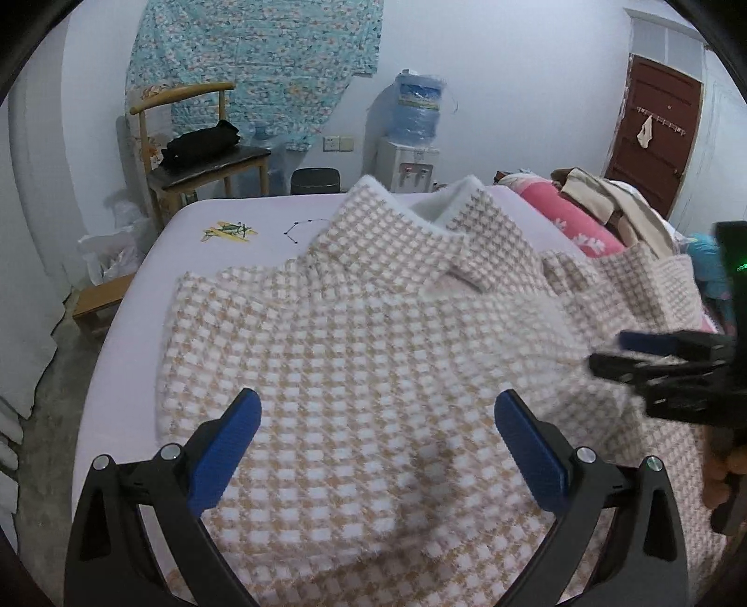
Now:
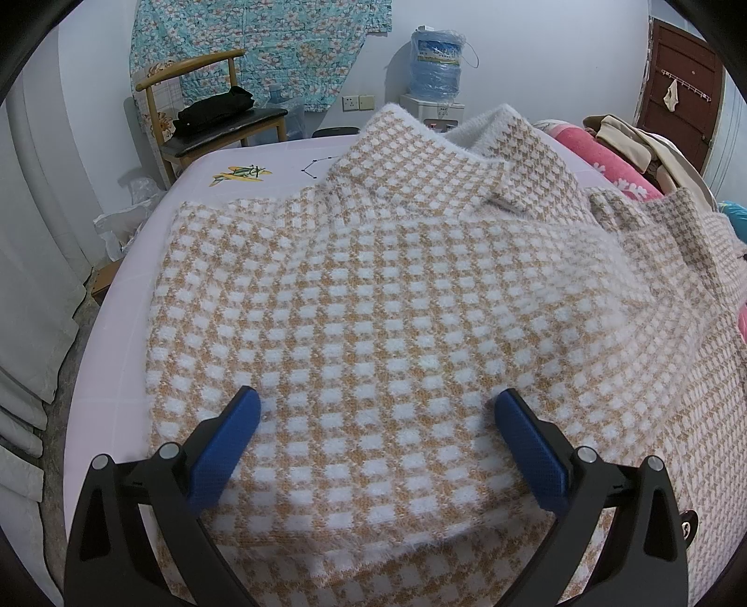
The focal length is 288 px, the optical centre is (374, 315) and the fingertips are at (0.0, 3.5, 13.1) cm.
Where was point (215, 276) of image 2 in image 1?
[215, 342]
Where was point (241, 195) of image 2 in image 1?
[232, 260]
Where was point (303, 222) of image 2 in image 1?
[287, 293]
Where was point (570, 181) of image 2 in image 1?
[525, 249]
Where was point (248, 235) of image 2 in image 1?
[242, 307]
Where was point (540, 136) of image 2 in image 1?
[502, 204]
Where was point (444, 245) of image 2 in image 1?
[403, 323]
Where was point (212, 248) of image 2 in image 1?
[212, 318]
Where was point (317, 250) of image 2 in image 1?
[300, 325]
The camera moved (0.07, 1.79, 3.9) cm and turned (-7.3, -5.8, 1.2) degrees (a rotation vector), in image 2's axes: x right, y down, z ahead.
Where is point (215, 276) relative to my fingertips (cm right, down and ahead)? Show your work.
Match in image 1: (215, 342)
Lens distortion: noticeable, but triangulation still works here
Corrected for the turn = (215, 342) rotated by (7.3, 5.8, -1.2) degrees = (252, 308)
Disparity in x = 252 - 215 = 37 px
Pixels from centre = 252 - 374 = -122 px
Depth = (focal length * move right - pixels from centre * move ahead) / disparity = (288 * 0.07 - (-122) * 3.9) / 37 = (20.16 - (-475.8)) / 37 = 495.96 / 37 = 13.4 cm
Right of the camera ~ -8.4 cm
Down from the camera ~ -2.0 cm
From the fingertips = (right, down, depth) - fingertips = (-8.4, -2.0, 13.4) - (0.0, 3.5, 13.1) = (-8.4, -5.5, 0.3) cm
Between the fingers? no
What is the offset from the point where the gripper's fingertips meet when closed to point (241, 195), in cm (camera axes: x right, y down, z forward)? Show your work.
Match in image 1: (232, 260)
Lens distortion: too large to triangulate
Depth ~ 22.3 cm
Right of the camera ~ -12.0 cm
Down from the camera ~ -10.8 cm
From the fingertips = (right, down, depth) - fingertips = (-12.0, -10.8, 22.3) - (0.0, 3.5, 13.1) = (-12.0, -14.3, 9.2) cm
Between the fingers? no
